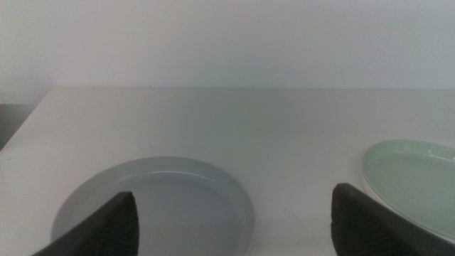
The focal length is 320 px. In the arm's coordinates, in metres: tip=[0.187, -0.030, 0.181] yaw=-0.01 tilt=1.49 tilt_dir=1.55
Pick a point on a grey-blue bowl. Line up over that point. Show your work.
Grey-blue bowl: at (157, 203)
Spot straight below the gripper: below the picture
Gap right in the picture ≈ -0.064 m
Gap up in the picture ≈ 0.178 m
Picture right, in the arm's axes = (cos(yaw), sin(yaw)) = (cos(-0.01), sin(-0.01)) = (1.000, -0.010)
Picture up, in the arm's axes = (-sin(yaw), cos(yaw)) = (0.010, 1.000)
Move = gap right * picture right + gap up * picture up = -0.064 * (1.000, -0.010) + 0.178 * (0.010, 1.000) = (-0.062, 0.179) m
New position = tip + move = (0.187, -0.030) + (-0.062, 0.179) = (0.125, 0.149) m
Distance to move = sqrt((-0.062)^2 + 0.179^2) = 0.189 m
Lined up already (within 0.02 m)? 0.189 >= 0.02, so no
